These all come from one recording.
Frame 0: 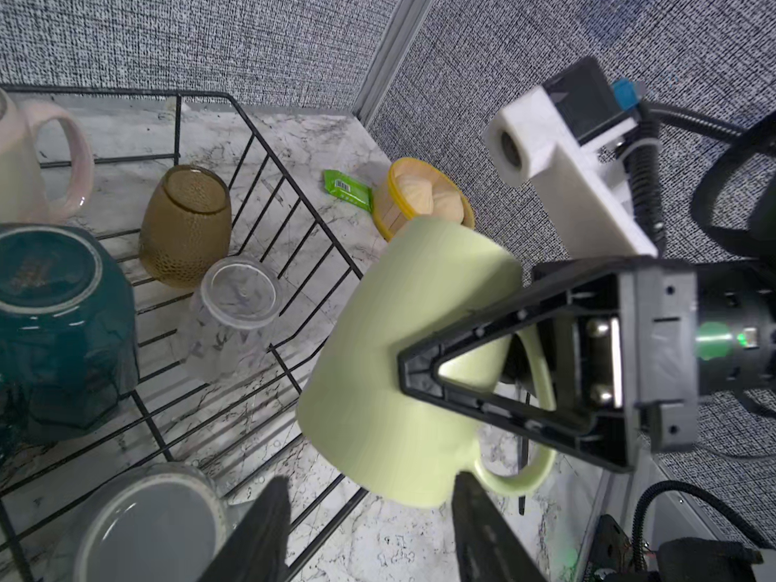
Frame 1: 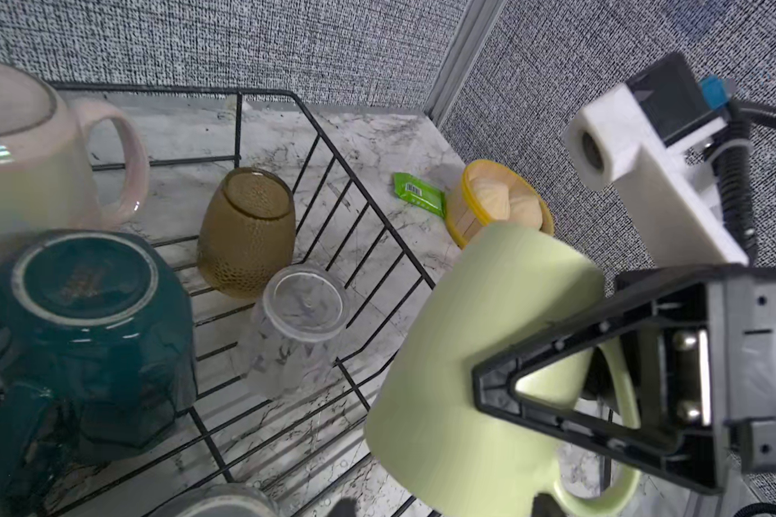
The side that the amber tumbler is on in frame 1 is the left.
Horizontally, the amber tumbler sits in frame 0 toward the left.
